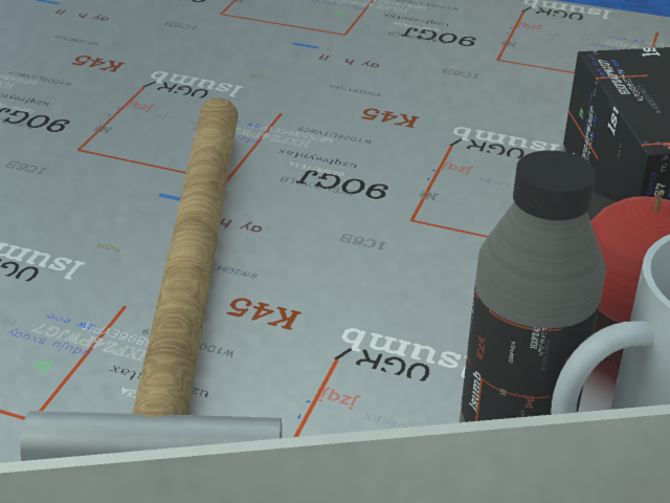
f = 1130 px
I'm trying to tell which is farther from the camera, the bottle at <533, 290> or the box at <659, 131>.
the box
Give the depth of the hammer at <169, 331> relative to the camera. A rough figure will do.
535 mm
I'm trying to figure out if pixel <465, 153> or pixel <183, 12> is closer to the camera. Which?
pixel <465, 153>
